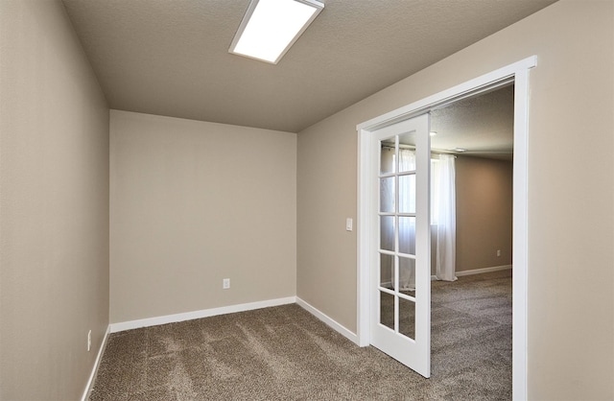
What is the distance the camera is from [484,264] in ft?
21.8

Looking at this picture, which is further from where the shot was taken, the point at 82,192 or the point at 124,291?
the point at 124,291

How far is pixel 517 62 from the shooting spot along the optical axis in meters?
1.79

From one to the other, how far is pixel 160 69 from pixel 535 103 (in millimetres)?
2472

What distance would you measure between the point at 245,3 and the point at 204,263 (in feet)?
9.86

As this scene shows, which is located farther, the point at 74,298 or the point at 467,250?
the point at 467,250

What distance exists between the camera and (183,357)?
2840 mm

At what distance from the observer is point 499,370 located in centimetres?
265

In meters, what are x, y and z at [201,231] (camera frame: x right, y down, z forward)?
(-1.27, 0.38, 3.88)

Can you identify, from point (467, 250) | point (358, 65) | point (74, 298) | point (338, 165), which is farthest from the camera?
point (467, 250)

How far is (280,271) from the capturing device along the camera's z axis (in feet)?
14.3

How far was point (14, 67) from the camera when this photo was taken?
1.12 m

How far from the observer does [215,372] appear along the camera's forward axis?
2.59 metres

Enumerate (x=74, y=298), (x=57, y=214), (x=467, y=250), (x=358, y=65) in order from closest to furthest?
(x=57, y=214) → (x=74, y=298) → (x=358, y=65) → (x=467, y=250)

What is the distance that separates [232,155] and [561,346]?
11.6 feet

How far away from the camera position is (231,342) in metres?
3.12

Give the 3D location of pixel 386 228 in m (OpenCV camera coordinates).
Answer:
(0.72, 0.26, 2.94)

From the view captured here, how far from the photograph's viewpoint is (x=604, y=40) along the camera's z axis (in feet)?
4.76

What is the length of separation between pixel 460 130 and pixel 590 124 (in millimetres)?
3007

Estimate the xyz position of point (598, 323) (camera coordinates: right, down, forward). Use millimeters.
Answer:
(1335, 565, 1474)

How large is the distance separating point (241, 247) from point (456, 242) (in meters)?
4.40

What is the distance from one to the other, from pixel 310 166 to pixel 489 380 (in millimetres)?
2776

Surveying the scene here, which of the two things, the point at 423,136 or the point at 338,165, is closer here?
the point at 423,136
